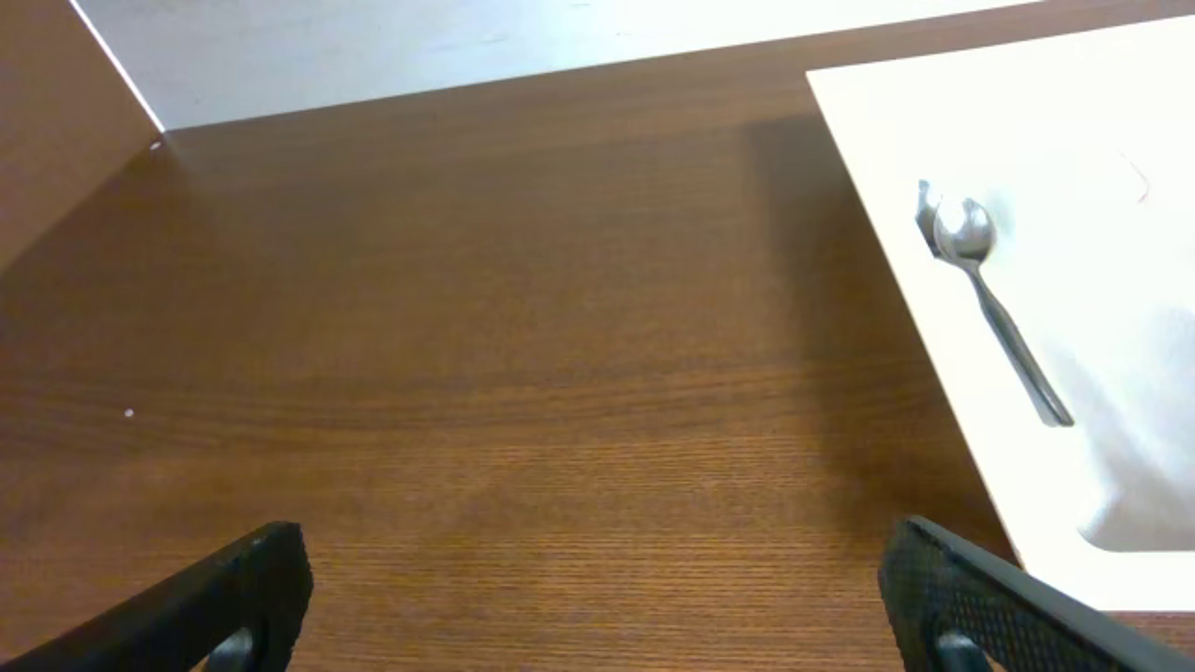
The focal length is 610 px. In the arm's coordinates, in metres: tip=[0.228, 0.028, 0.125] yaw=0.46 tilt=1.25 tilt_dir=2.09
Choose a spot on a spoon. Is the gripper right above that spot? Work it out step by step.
Spoon: at (990, 308)
Where the gripper would land: below the picture
Offset right in the picture ≈ 0.167 m
Offset up in the picture ≈ 0.168 m
Picture right, in the arm's axes = (cos(yaw), sin(yaw)) = (cos(0.46), sin(0.46)) = (0.896, 0.444)
Picture up, in the arm's axes = (-sin(yaw), cos(yaw)) = (-0.444, 0.896)
Move = offset right · picture right + offset up · picture up = 0.167 · (0.896, 0.444) + 0.168 · (-0.444, 0.896) = (0.075, 0.225) m
New position = tip + move = (0.228, 0.028) + (0.075, 0.225) = (0.303, 0.253) m
Length of the move = √(0.075² + 0.225²) = 0.237 m
Lined up (within 0.02 m)? 0.237 ≥ 0.02, so no
